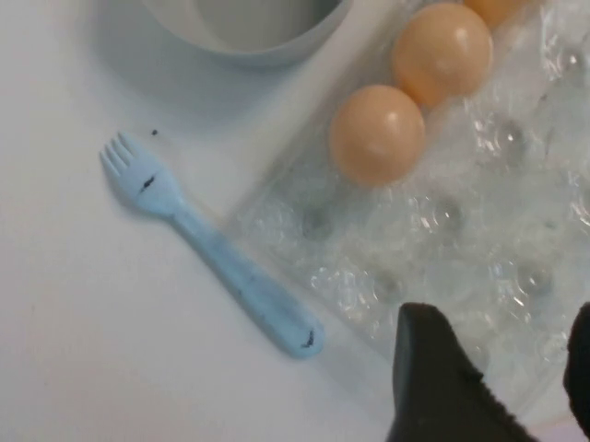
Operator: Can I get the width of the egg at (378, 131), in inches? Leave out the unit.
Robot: 1.8
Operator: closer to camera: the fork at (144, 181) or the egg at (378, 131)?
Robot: egg
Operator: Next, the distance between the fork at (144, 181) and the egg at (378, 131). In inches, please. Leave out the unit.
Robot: 5.9
